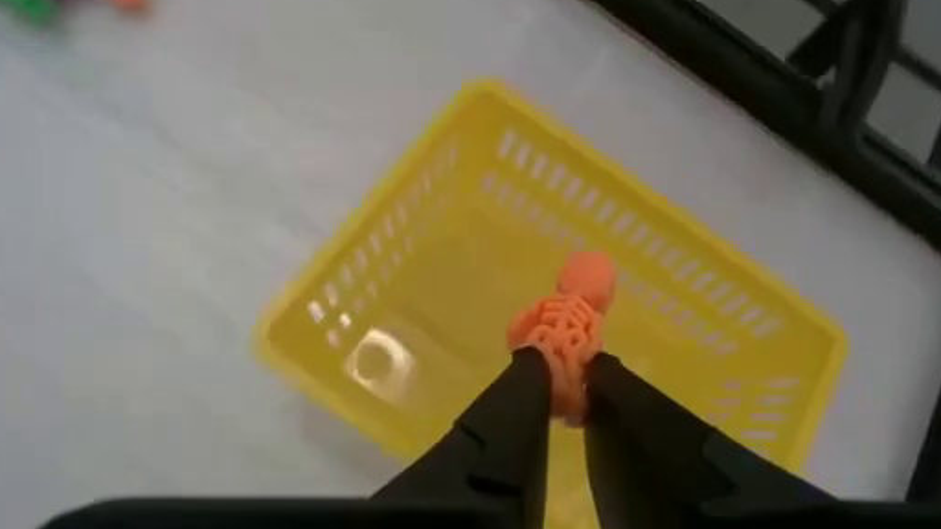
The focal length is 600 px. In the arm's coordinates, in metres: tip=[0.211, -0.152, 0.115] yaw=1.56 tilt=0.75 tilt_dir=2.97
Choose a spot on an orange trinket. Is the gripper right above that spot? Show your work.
Orange trinket: pixel (565, 311)
Spot straight below the gripper: (490, 443)
Gap right in the image ≈ 0.001 m
Gap up in the image ≈ 0.013 m
Image right, in the arm's axes = (cos(yaw), sin(yaw)) = (cos(1.56), sin(1.56)) = (0.011, 1.000)
Image up, in the arm's axes = (-sin(yaw), cos(yaw)) = (-1.000, 0.011)
Move = gap right × image right + gap up × image up = 0.001 × (0.011, 1.000) + 0.013 × (-1.000, 0.011) = (-0.013, 0.001) m
Target = tip + move = (0.211, -0.152) + (-0.013, 0.001) = (0.198, -0.151) m
Length of the move = √((-0.013)² + 0.001²) = 0.013 m
Lined up (within 0.02 m)? 0.013 < 0.02, so yes
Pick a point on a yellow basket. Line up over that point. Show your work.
Yellow basket: pixel (467, 274)
Spot straight below the gripper: (490, 443)
Gap right in the image ≈ -0.011 m
Gap up in the image ≈ 0.062 m
Image right, in the arm's axes = (cos(yaw), sin(yaw)) = (cos(1.56), sin(1.56)) = (0.011, 1.000)
Image up, in the arm's axes = (-sin(yaw), cos(yaw)) = (-1.000, 0.011)
Move = gap right × image right + gap up × image up = -0.011 × (0.011, 1.000) + 0.062 × (-1.000, 0.011) = (-0.062, -0.010) m
Target = tip + move = (0.211, -0.152) + (-0.062, -0.010) = (0.149, -0.162) m
Length of the move = √((-0.062)² + (-0.010)²) = 0.063 m
Lined up to begin with (within 0.02 m)? 0.063 ≥ 0.02, so no
